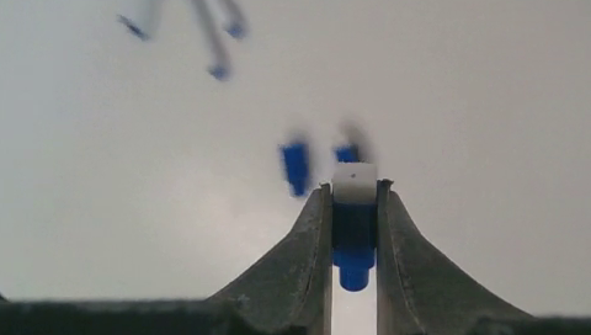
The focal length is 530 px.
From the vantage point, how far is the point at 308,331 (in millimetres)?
64

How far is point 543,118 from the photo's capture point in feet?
0.91

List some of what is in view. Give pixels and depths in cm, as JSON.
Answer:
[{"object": "blue pen cap", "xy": [353, 244], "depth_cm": 13.4}]

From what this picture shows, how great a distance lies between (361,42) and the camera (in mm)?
315

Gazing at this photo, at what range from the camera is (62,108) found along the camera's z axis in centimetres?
41.1

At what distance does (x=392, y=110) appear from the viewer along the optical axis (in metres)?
0.31

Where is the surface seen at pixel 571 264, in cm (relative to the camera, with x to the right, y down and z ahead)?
(15.2, 5.4, 27.8)

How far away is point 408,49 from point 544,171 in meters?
0.10

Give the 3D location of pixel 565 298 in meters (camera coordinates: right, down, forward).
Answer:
(0.150, 0.073, 0.281)

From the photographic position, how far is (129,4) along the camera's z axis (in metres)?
0.38

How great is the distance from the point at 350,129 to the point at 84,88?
0.20 metres

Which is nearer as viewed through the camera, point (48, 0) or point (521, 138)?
point (521, 138)

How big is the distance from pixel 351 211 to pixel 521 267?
20.0 centimetres

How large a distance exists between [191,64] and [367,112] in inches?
4.99

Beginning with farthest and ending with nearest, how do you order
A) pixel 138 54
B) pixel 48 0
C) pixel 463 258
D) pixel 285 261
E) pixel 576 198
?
pixel 48 0 > pixel 138 54 > pixel 463 258 > pixel 576 198 > pixel 285 261

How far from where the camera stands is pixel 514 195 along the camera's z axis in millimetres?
287

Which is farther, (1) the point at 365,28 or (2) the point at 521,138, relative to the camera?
(1) the point at 365,28

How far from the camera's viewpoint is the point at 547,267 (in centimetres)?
28.4
